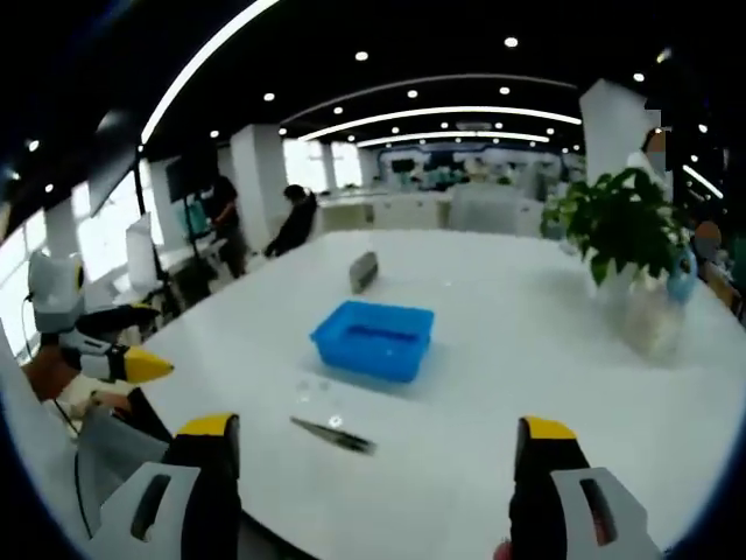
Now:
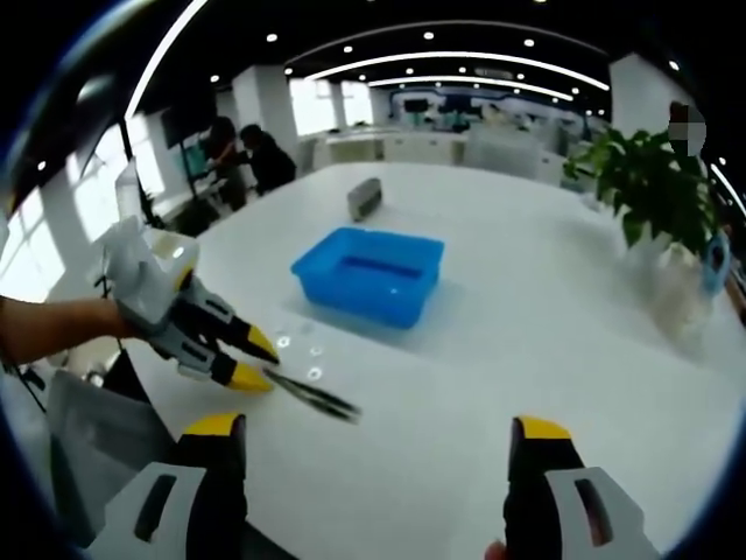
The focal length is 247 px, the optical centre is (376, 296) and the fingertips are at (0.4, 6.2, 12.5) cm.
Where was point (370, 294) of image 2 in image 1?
[375, 357]
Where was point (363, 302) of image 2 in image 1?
[371, 363]
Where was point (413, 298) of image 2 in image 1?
[411, 358]
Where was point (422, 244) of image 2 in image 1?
[416, 314]
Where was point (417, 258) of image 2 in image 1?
[412, 325]
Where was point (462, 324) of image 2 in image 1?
[452, 377]
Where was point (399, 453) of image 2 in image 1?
[408, 475]
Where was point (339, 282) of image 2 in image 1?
[350, 348]
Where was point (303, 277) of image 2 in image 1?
[320, 343]
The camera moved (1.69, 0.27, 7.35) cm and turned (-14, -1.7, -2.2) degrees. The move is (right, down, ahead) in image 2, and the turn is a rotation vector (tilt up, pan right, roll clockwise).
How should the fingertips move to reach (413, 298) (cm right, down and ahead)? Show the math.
Match in image 1: (411, 358)
Lens distortion: small
Without the rotation = (411, 358) rotated by (14, 1.7, 2.2) degrees = (416, 298)
Parallax in x = 416 − 413 = 3 px, too small to triangulate
Estimated depth ≈ 24.4 cm
Right of the camera = (x − centre x) × depth ÷ focal length = (413 − 376) × 24.4 ÷ 247 = 3.7 cm
Down from the camera = (y − centre y) × depth ÷ focal length = (298 − 296) × 24.4 ÷ 247 = 0.2 cm
Offset = (right, down, depth) − fingertips = (3.7, 0.2, 24.4) − (0.4, 6.2, 12.5) = (3.3, -6.0, 11.9) cm
Between the fingers? no
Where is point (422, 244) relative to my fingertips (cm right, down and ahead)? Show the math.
Match in image 1: (416, 314)
Lens distortion: too large to triangulate
Estimated depth ≈ 32.6 cm
Right of the camera ≈ 6.3 cm
Down from the camera ≈ -7.1 cm
Offset = (right, down, depth) − fingertips = (6.3, -7.1, 32.6) − (0.4, 6.2, 12.5) = (5.9, -13.3, 20.1) cm
Between the fingers? no
